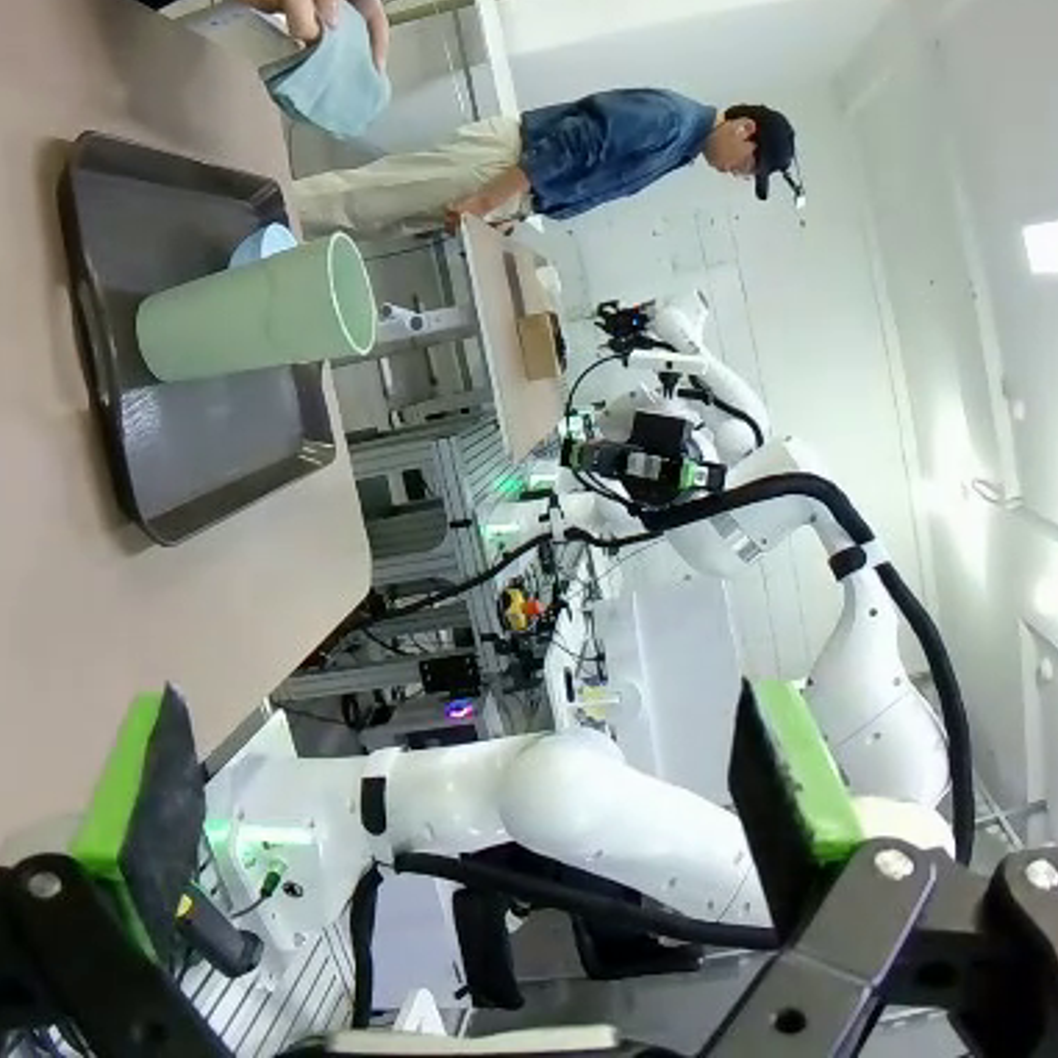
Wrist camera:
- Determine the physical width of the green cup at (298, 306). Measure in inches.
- 3in, roughly.
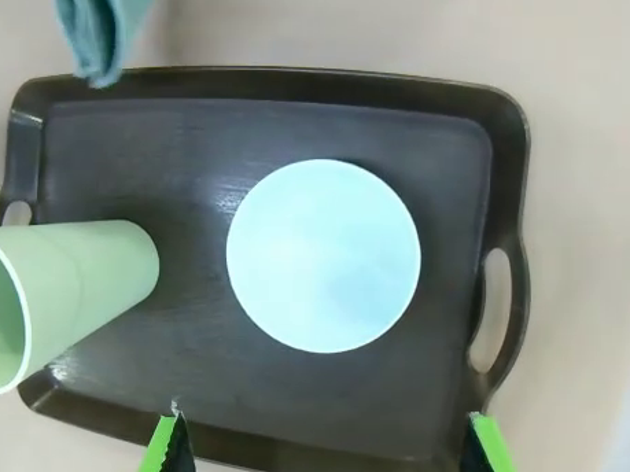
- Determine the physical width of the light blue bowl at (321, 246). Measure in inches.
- 4in, roughly.
